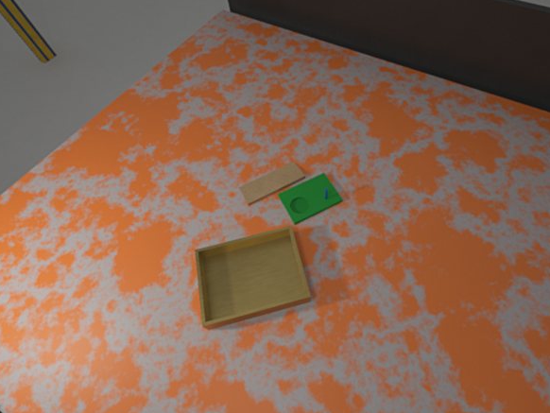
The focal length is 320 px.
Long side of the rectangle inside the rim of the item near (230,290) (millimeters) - 164 mm
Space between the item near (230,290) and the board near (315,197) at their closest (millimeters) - 18 mm
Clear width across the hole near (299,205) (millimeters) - 37 mm
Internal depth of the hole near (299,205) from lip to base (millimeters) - 6 mm
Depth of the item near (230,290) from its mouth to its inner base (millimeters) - 31 mm
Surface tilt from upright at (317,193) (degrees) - 90°
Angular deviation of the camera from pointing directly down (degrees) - 30°
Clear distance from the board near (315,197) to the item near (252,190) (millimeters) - 9 mm
